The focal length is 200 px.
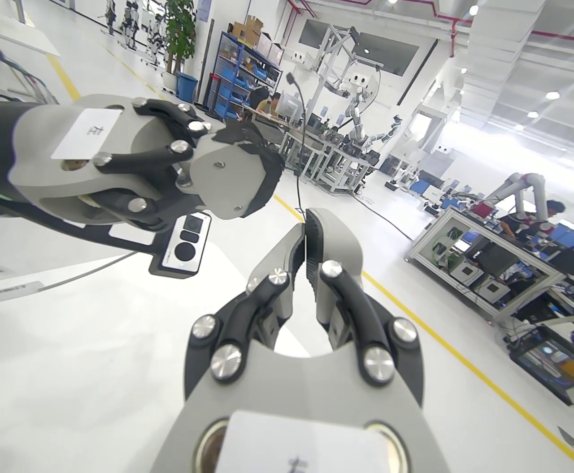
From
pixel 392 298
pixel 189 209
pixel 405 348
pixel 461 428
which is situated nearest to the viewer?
pixel 405 348

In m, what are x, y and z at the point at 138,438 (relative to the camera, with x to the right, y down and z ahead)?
(-0.210, 0.276, 0.251)

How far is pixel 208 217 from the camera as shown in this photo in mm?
218

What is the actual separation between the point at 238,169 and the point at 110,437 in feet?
1.248

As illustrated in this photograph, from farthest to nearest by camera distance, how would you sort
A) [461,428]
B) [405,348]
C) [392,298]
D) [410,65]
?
1. [410,65]
2. [392,298]
3. [461,428]
4. [405,348]

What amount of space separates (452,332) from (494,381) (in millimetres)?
410

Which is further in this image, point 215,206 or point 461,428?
point 461,428

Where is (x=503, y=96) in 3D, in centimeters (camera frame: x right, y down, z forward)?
(490.5, -307.6, 492.9)

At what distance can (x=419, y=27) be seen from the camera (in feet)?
15.321

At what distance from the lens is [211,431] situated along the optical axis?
0.152 ft

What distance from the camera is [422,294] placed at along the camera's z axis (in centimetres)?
229.2

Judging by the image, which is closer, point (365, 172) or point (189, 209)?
point (189, 209)

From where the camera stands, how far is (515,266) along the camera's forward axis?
8.084ft

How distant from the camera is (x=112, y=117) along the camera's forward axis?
111 mm

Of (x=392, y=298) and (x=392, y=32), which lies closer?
(x=392, y=298)

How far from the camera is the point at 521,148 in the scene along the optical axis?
516.8cm

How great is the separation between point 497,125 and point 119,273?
26.448 ft

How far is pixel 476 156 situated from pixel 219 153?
7.682 m

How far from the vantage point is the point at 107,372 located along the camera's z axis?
0.286 metres

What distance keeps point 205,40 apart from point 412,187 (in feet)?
21.467

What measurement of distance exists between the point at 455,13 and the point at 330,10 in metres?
3.632

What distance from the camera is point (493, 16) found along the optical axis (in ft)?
9.980

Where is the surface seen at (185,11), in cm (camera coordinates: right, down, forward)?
(-232.1, -409.9, 390.9)
